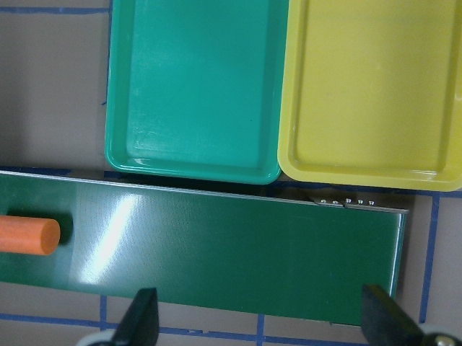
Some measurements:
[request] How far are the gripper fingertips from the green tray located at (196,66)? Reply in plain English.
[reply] Straight-line range from the fingertips to the green tray located at (196,66): 15.3 inches.
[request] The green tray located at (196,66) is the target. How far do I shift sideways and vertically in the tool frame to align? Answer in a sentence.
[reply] The sideways and vertical offset from the gripper's axis to the green tray located at (196,66) is 2.5 inches to the left and 6.8 inches up.
